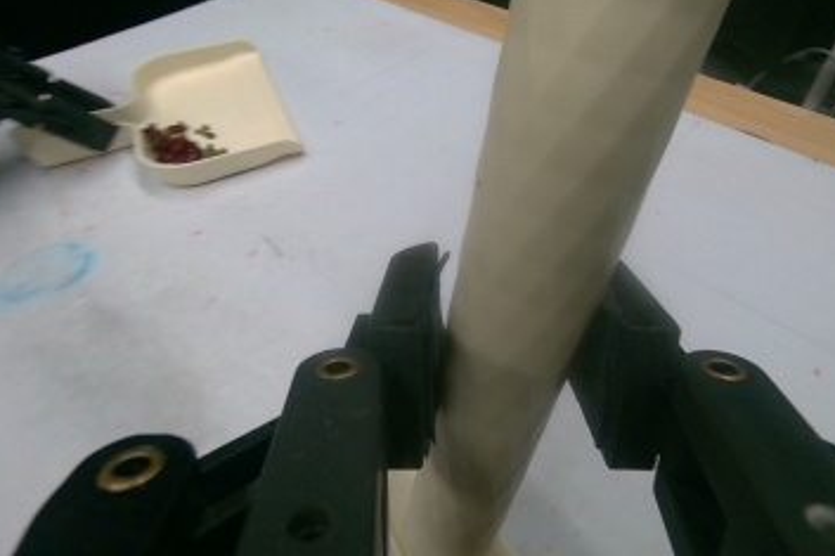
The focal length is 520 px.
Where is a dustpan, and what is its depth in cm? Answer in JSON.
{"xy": [202, 88], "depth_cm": 43.3}
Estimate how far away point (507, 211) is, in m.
0.070
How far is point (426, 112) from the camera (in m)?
0.397
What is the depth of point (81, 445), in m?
0.227
